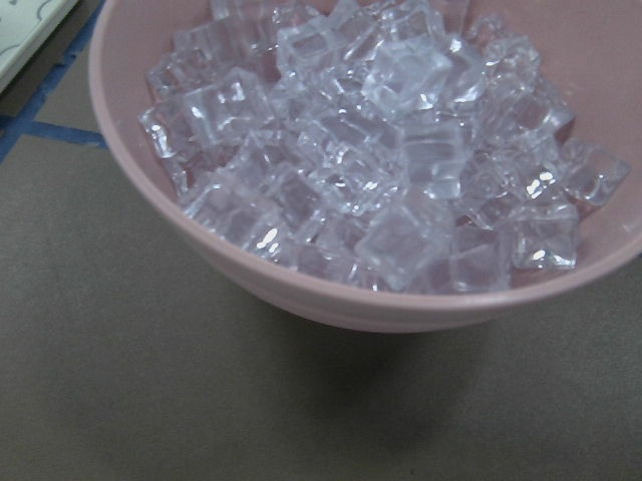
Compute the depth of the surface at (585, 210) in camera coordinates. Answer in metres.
roughly 0.175 m
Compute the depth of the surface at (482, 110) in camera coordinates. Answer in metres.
roughly 0.190 m
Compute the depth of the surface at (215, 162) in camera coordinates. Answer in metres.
roughly 0.173 m
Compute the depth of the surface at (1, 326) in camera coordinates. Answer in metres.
roughly 0.198 m
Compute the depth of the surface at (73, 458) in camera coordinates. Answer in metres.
roughly 0.175 m
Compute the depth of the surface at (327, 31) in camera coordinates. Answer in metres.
roughly 0.203 m
